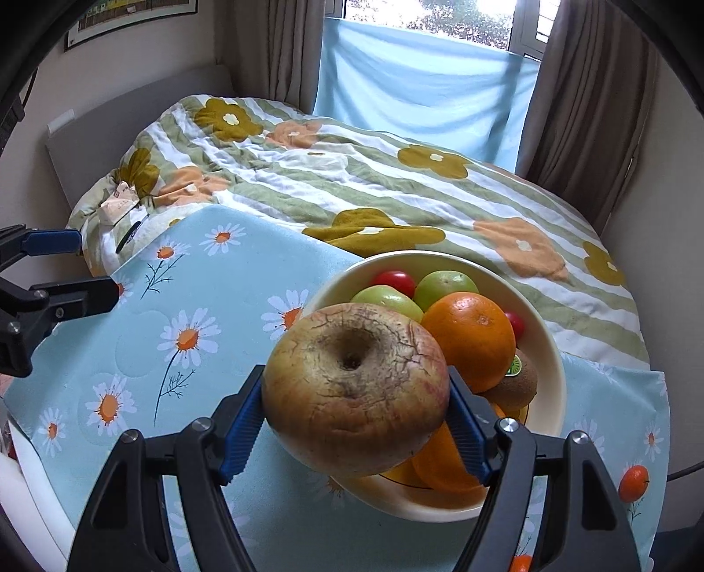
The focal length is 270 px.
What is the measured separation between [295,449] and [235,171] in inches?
36.17

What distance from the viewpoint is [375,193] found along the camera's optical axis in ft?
2.278

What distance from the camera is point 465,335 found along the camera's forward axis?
0.122 metres

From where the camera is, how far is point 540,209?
2.410ft

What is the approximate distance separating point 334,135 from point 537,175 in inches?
38.04

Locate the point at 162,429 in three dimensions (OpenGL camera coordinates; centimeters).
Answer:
(-13.9, -9.4, -14.4)

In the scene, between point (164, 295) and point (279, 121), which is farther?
point (279, 121)

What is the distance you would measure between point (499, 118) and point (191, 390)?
1499 millimetres

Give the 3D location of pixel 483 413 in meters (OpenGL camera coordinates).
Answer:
(0.043, -0.037, -0.075)

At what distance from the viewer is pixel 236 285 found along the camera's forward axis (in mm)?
232

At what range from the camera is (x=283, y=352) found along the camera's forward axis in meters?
0.093

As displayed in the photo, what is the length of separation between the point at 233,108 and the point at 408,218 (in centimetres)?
96.9

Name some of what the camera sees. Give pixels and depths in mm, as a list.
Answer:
- wrinkled yellow-brown apple (355,389): 78 mm
- cream ceramic bowl (552,352): 165 mm

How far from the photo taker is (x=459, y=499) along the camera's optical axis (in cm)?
11.1

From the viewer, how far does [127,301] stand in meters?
0.209

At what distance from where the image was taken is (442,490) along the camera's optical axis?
0.112 metres

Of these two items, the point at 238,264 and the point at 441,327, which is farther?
the point at 238,264

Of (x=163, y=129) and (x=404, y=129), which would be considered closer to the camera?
(x=163, y=129)
